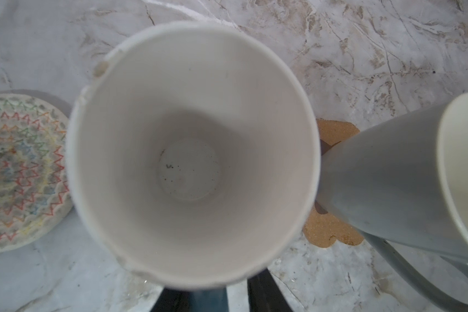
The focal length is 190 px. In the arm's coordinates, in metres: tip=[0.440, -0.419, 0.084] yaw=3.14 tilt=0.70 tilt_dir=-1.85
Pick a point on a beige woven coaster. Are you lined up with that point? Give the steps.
Beige woven coaster: at (7, 176)
Spot straight below the gripper: (199, 235)
Offset right in the image ≈ -0.140 m
Offset up in the image ≈ 0.047 m
Image right, in the arm's axes = (cos(yaw), sin(yaw)) = (cos(3.14), sin(3.14)) = (-1.000, 0.002)
Image up, in the arm's axes = (-sin(yaw), cos(yaw)) = (-0.002, -1.000)
Move = offset right × image right + offset up × image up = -0.140 × (-1.000, 0.002) + 0.047 × (-0.002, -1.000) = (0.140, -0.047) m
New position = tip + move = (0.440, -0.419) + (0.140, -0.047) = (0.580, -0.466) m
Distance to move = √(0.140² + (-0.047)²) = 0.148 m
Lined up (within 0.02 m)? 0.148 ≥ 0.02, so no
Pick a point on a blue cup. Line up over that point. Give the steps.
Blue cup: at (188, 153)
Spot straight below the gripper: (199, 235)
Offset right in the image ≈ -0.012 m
Offset up in the image ≈ 0.066 m
Image right, in the arm's axes = (cos(yaw), sin(yaw)) = (cos(3.14), sin(3.14)) = (-1.000, 0.002)
Image up, in the arm's axes = (-sin(yaw), cos(yaw)) = (-0.002, -1.000)
Move = offset right × image right + offset up × image up = -0.012 × (-1.000, 0.002) + 0.066 × (-0.002, -1.000) = (0.012, -0.066) m
New position = tip + move = (0.440, -0.419) + (0.012, -0.066) = (0.452, -0.485) m
Distance to move = √(0.012² + (-0.066)²) = 0.067 m
Lined up before moving (within 0.02 m)? 0.067 ≥ 0.02, so no
